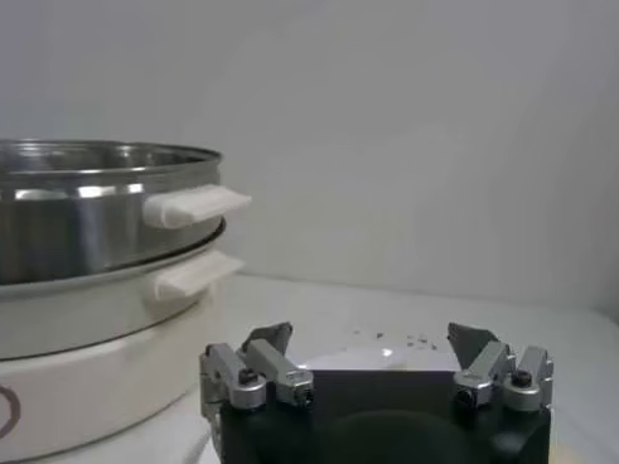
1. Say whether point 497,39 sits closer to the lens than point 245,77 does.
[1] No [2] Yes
[2]
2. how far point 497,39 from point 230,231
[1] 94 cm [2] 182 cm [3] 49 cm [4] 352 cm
[3]
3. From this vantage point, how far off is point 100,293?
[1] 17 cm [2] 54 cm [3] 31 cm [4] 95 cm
[3]
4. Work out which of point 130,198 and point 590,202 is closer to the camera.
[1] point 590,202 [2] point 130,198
[2]
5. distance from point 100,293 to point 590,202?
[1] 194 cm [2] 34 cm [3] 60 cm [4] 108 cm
[3]
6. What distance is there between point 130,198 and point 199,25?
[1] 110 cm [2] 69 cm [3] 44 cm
[3]
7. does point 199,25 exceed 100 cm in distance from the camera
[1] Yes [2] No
[2]
